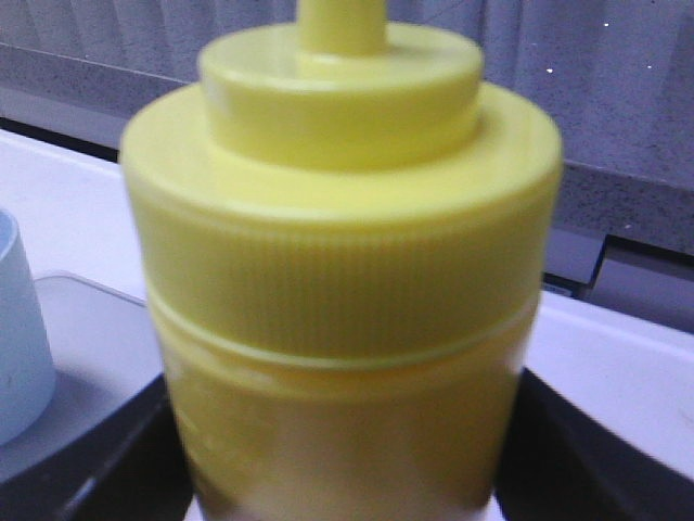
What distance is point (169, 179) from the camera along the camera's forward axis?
6.2cm

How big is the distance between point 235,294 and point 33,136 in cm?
59.4

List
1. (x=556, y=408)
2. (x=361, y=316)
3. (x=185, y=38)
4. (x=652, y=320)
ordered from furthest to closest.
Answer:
(x=185, y=38)
(x=652, y=320)
(x=556, y=408)
(x=361, y=316)

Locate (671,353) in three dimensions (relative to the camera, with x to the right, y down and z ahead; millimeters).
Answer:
(191, 61, 313)

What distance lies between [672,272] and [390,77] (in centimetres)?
33.0

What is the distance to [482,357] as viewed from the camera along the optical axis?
0.231ft

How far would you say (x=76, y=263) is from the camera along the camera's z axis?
1.241 feet

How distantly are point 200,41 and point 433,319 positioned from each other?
49.8 centimetres

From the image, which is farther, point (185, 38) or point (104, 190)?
point (185, 38)

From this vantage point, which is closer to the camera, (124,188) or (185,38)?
(124,188)

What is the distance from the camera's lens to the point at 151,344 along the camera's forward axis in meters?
0.267

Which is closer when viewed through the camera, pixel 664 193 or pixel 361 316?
pixel 361 316

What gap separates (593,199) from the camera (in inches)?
12.03

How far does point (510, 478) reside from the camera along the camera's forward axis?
7.0cm

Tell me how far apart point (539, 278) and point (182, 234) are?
61mm

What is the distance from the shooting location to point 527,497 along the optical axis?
0.065m

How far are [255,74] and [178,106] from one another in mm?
23

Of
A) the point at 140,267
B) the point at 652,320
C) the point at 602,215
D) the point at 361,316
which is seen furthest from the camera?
the point at 140,267

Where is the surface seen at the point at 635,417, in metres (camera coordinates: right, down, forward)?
(0.150, 0.087, 0.277)

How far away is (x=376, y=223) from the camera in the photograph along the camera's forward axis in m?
0.055

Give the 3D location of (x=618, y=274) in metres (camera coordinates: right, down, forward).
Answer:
(0.173, 0.016, 0.339)

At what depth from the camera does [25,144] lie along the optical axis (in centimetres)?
53.1
